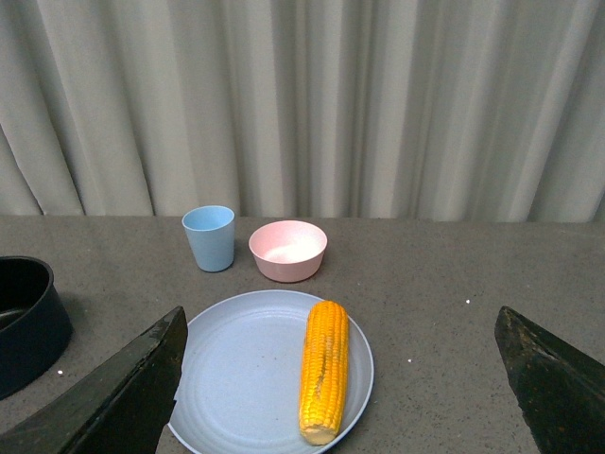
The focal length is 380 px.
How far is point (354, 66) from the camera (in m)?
0.624
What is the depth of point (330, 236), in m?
0.695
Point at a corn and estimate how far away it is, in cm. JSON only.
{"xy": [324, 371], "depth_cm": 36.9}
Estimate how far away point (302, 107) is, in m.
0.676
